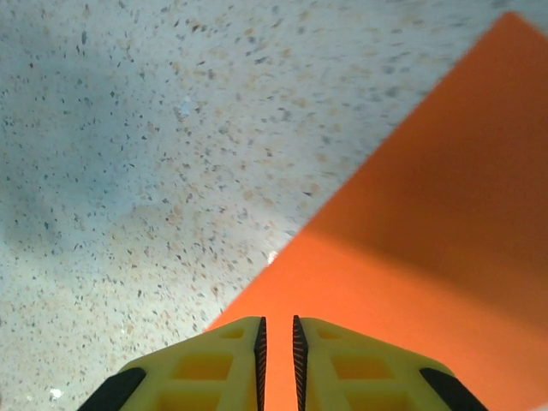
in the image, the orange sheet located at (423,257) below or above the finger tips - Above.
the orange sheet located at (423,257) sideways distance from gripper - 5 centimeters to the right.
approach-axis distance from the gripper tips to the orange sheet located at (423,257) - 3 centimeters.
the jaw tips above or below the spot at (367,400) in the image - Above.
